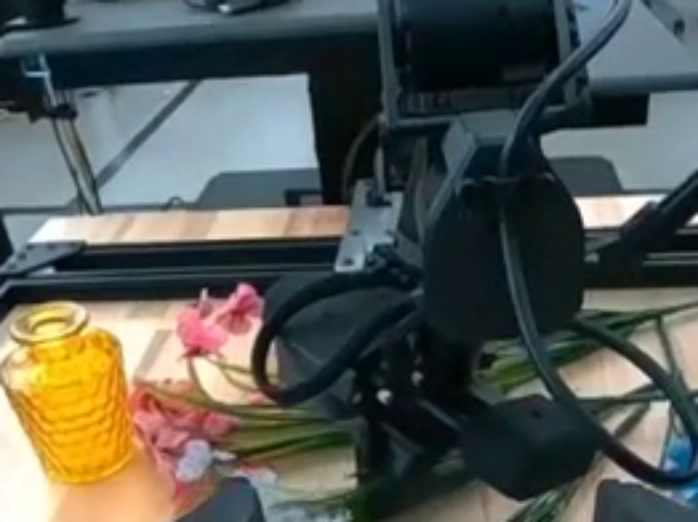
The width of the yellow vase is 0.06 m.
Along the camera's viewing axis, the yellow vase is 0.50 m out.
